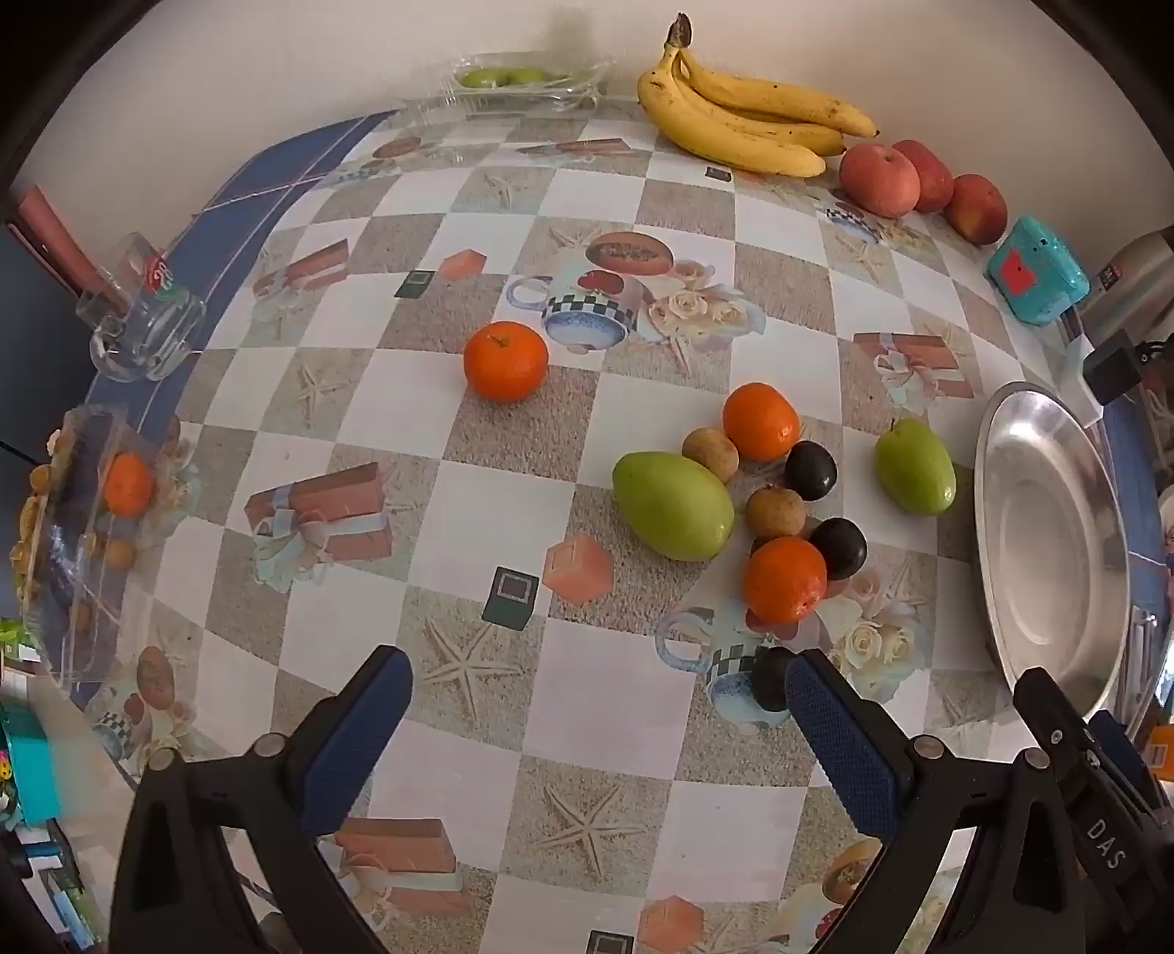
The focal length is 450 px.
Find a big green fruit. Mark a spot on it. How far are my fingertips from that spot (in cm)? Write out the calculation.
Where the fingertips would meet: pixel (594, 634), depth ~ 13.1 cm
Big green fruit: pixel (674, 505), depth ~ 16.4 cm
Forward = object depth - fingertip depth = 16.4 - 13.1 = 3.3 cm
Right of the fingertips ~ 3.0 cm
Down from the fingertips ~ -3.9 cm
Total distance = sqrt(forward**2 + right**2 + down**2) = sqrt(3.3**2 + 3.0**2 + (-3.9)**2) = 5.9 cm
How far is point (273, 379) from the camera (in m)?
0.22
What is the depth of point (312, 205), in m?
0.26
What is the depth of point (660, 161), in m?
0.27
